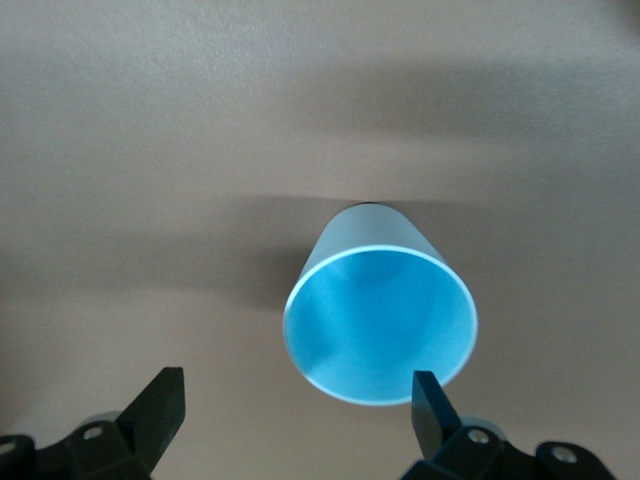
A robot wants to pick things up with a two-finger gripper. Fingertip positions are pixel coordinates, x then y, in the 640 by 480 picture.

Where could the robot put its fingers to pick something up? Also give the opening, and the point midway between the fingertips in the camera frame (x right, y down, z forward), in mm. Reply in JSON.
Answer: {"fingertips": [[279, 313], [477, 284]], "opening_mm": 90, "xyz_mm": [24, 25, 175]}

